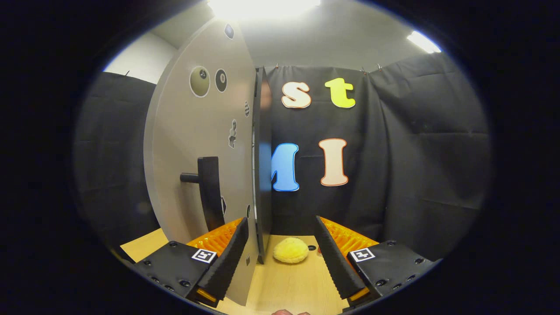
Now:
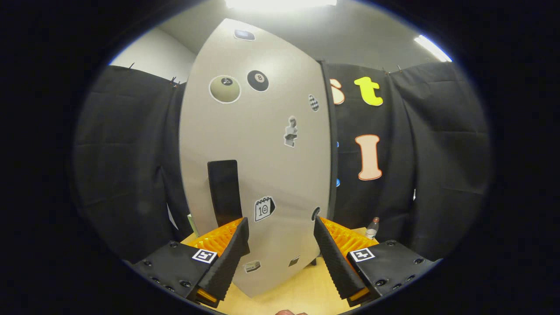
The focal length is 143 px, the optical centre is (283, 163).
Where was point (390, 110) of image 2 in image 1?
[364, 112]
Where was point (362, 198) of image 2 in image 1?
[326, 205]
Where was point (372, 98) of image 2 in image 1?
[343, 100]
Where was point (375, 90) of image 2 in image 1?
[348, 91]
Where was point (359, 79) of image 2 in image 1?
[331, 81]
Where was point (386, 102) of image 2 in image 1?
[360, 104]
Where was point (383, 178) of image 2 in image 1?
[350, 185]
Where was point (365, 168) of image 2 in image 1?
[328, 174]
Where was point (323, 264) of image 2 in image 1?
[268, 265]
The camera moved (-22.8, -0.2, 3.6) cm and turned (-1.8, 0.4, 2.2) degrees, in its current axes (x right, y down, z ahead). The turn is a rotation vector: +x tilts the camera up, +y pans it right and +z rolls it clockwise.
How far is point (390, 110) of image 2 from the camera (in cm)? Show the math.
Match in image 1: (364, 112)
Lens distortion: too large to triangulate
Depth ≈ 69.6 cm
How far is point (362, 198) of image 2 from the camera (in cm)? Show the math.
Match in image 1: (326, 205)
Lens distortion: too large to triangulate
Depth ≈ 75.4 cm
